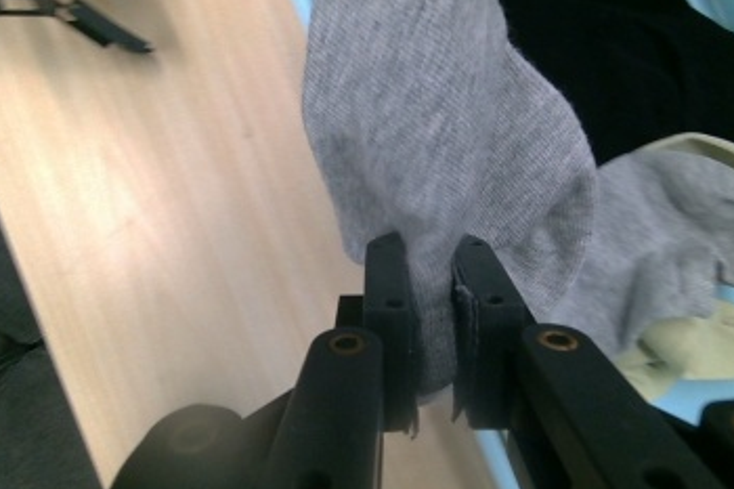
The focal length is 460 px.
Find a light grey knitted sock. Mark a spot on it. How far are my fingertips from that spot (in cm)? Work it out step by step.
Where the fingertips would meet: pixel (419, 269), depth ≈ 11.2 cm
Light grey knitted sock: pixel (682, 215), depth ≈ 21.6 cm
Ahead = object depth - fingertip depth = 21.6 - 11.2 = 10.4 cm
Right of the fingertips ≈ 13.4 cm
Down from the fingertips ≈ -2.0 cm
Total distance = √(ahead² + right² + down²) = √(10.4² + 13.4² + (-2.0)²) = 17.1 cm
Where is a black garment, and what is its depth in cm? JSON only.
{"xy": [657, 74], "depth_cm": 21.9}
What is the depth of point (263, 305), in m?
0.25
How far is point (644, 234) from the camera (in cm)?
21.3
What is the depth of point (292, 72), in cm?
24.9
